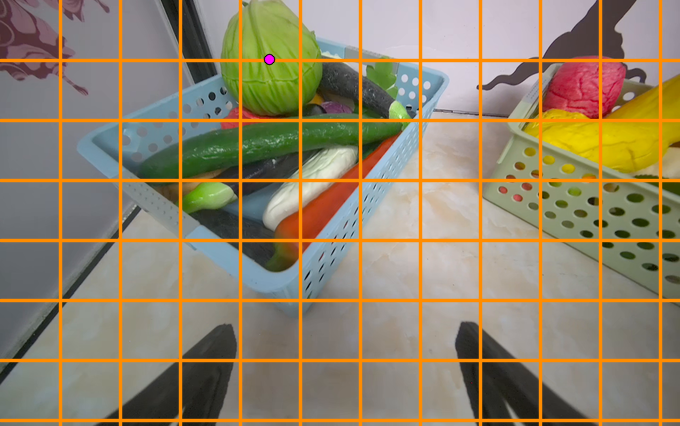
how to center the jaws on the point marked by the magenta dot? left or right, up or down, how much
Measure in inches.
left by 2.5, up by 3.9
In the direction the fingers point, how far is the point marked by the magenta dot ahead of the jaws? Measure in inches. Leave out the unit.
7.1
